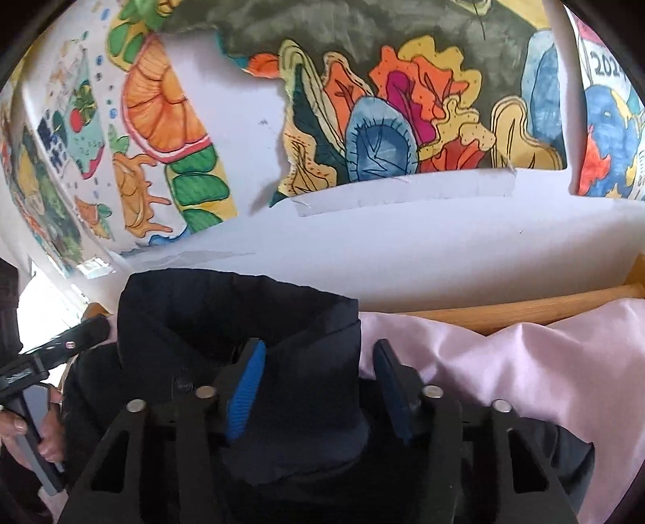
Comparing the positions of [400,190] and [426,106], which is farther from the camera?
[400,190]

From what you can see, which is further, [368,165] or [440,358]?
[368,165]

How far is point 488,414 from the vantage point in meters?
0.060

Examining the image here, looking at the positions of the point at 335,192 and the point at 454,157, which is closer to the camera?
the point at 454,157

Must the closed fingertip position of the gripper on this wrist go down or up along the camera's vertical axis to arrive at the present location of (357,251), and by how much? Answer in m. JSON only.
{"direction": "up", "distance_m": 0.060}

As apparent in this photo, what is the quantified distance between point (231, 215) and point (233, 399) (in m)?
0.157

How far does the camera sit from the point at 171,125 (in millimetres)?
135

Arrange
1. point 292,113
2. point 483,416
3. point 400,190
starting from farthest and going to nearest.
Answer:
point 400,190 → point 292,113 → point 483,416

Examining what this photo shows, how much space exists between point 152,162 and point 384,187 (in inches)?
7.52

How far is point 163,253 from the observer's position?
24.7 centimetres

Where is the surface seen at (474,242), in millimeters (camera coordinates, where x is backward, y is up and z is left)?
(-167, 29, -123)

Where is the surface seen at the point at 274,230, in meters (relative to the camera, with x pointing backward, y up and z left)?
(-0.199, 0.041, 0.038)

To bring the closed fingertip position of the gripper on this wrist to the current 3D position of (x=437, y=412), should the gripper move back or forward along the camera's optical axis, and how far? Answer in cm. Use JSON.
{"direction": "back", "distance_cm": 6.7}

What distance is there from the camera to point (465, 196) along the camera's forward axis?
14.3 centimetres

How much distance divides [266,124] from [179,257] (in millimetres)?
182

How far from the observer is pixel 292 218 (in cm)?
18.8

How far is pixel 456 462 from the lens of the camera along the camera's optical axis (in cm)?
4.2

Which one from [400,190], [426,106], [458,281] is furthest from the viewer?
[458,281]

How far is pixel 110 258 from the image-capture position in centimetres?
29.3

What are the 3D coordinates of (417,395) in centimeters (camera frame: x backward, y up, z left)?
(-7.3, -3.9, -3.3)

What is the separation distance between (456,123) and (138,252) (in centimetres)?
35.0

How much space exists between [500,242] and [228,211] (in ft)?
0.733

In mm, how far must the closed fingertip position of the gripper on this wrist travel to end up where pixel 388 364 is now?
44

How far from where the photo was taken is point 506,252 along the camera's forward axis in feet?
0.535

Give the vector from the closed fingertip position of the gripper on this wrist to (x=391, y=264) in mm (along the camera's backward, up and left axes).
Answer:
(-74, 49, -59)

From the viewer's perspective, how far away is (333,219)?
0.598 ft

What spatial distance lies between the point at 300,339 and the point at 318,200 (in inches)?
4.14
